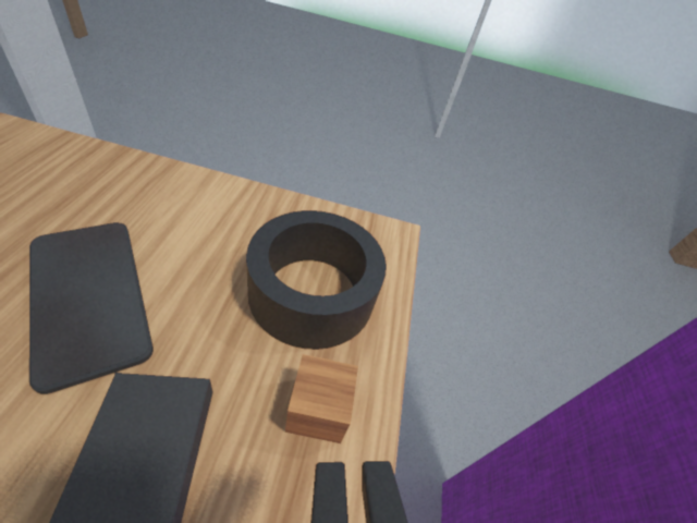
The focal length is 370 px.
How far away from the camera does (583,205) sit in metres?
2.20

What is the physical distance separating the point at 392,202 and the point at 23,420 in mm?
1779

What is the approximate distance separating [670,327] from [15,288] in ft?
7.13

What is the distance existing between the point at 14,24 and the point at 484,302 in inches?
76.92

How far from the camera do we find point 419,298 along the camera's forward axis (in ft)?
4.92

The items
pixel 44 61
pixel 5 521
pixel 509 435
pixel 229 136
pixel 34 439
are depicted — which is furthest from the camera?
pixel 229 136

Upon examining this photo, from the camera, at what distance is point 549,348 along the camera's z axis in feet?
4.73

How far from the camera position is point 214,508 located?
8.20 inches

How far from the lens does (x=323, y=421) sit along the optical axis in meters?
0.22

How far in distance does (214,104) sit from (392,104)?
1.24m

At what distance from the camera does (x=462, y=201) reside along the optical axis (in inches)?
79.41

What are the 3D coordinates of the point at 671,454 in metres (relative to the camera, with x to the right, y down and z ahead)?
(0.369, 0.221, 0.422)

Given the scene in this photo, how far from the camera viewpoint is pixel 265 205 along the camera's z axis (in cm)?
38.7

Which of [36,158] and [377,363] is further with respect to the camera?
[36,158]

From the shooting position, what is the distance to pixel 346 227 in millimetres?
314

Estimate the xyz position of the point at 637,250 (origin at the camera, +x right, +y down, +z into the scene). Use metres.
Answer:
(1.557, -0.062, 1.991)

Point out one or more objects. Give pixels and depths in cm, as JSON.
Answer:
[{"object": "phone", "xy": [84, 307], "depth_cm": 26.7}, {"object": "block", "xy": [322, 399], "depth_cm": 22.2}, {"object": "box", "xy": [138, 452], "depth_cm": 20.0}]

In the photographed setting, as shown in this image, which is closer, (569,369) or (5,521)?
(5,521)
